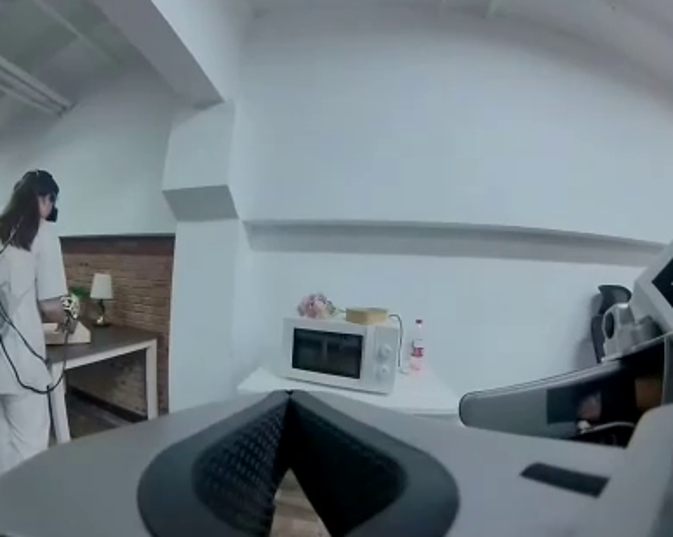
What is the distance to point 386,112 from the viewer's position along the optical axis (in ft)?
4.51

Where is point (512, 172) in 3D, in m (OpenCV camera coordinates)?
(0.990, -0.517, 1.327)

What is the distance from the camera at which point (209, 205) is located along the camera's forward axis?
1.27 metres

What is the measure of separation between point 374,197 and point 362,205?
7.9 centimetres

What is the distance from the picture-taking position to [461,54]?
1.39 metres

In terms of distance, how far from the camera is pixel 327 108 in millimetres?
1389

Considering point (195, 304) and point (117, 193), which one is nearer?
point (195, 304)

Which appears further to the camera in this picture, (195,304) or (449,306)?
(449,306)

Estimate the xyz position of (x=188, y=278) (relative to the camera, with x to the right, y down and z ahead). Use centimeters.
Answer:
(-81.9, 6.1, 131.1)

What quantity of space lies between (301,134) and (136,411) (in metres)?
2.25

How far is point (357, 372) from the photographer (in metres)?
0.93

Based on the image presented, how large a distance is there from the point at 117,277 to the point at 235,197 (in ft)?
4.00

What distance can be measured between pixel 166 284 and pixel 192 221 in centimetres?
52.7

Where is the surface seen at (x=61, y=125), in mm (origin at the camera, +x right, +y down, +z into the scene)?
(-2706, -1494, 1559)

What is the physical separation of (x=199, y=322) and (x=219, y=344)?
0.17 meters

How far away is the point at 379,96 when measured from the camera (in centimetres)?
138.3

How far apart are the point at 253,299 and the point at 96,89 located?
2.64m

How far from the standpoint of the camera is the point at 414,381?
109.1 cm

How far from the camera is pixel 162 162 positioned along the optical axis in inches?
57.18

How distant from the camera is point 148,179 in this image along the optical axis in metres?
1.45
